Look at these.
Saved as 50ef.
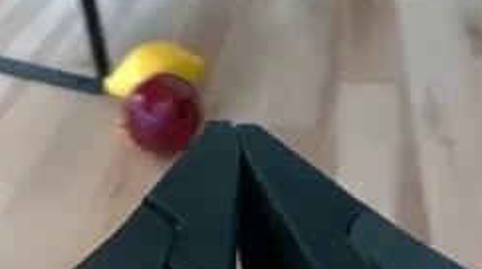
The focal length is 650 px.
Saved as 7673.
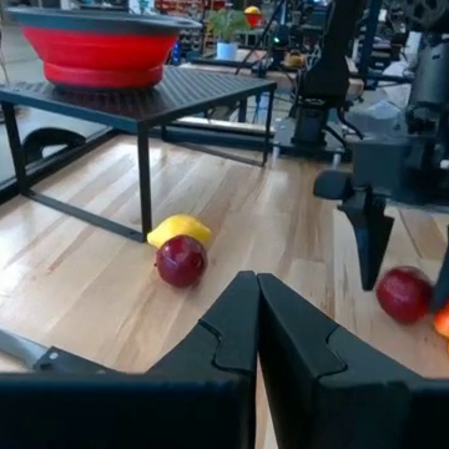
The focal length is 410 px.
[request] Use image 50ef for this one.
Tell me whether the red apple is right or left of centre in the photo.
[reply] left
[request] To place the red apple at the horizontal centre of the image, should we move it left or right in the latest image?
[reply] left
